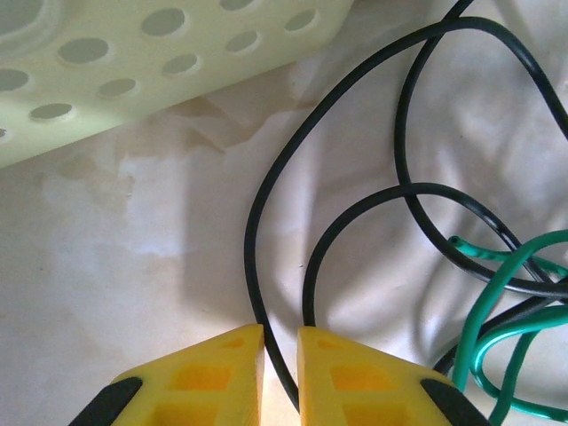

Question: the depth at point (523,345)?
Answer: 0.10 meters.

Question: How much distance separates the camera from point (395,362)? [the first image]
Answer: 0.07 meters.

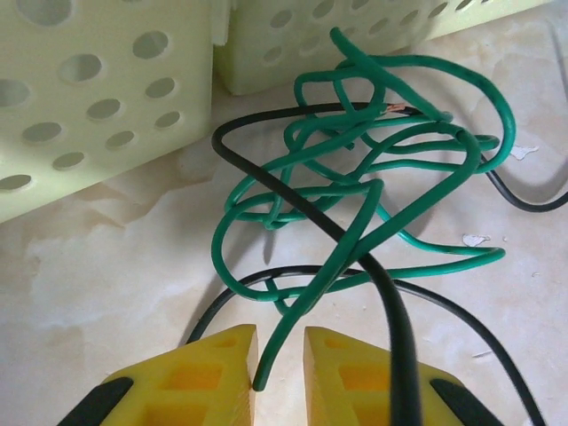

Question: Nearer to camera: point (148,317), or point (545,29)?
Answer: Point (148,317).

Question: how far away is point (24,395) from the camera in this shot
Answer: 0.10 meters.

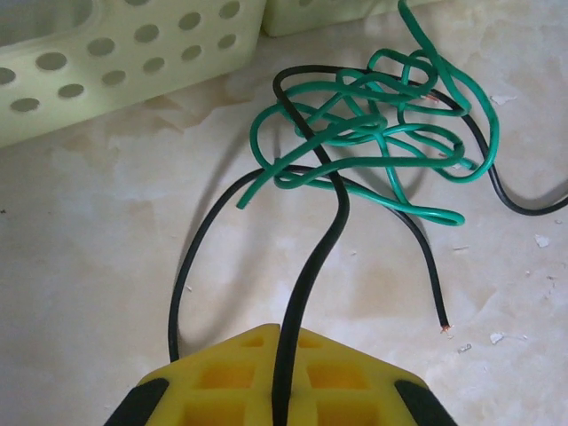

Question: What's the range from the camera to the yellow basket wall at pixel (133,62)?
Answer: 0.12 meters.

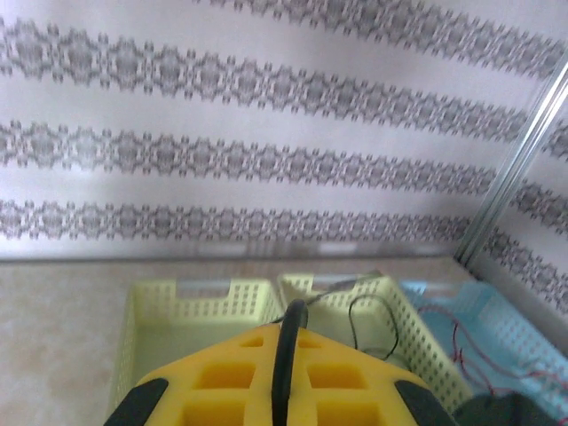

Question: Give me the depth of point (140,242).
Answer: 0.65 meters.

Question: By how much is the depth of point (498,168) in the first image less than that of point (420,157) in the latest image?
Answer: 0.62 meters.

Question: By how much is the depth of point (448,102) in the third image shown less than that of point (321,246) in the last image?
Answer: 0.61 meters.

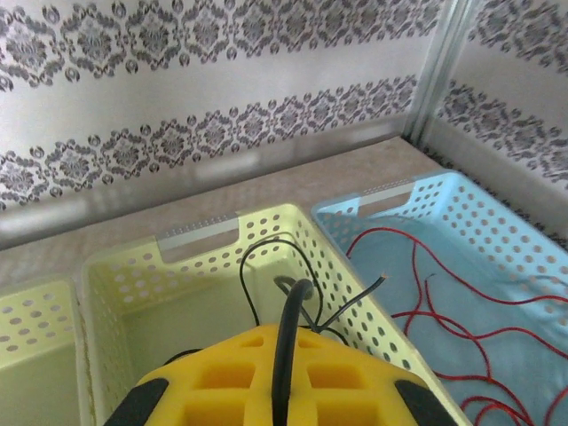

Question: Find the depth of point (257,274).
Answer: 0.39 meters.

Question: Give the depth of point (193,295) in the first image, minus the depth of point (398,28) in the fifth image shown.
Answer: -0.42 meters.

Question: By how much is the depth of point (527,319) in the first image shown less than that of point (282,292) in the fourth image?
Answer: 0.44 meters.

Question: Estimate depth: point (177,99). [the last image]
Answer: 0.43 meters.

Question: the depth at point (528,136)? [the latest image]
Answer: 0.51 meters.

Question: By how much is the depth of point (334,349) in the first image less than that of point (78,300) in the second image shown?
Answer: 0.03 meters.

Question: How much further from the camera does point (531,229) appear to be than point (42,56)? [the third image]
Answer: 0.07 meters.

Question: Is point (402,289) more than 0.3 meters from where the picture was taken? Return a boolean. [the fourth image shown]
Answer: True

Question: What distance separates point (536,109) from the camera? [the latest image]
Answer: 0.49 meters.

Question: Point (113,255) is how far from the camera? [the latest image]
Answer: 0.31 meters.

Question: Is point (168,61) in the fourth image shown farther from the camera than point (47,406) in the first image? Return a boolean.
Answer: True

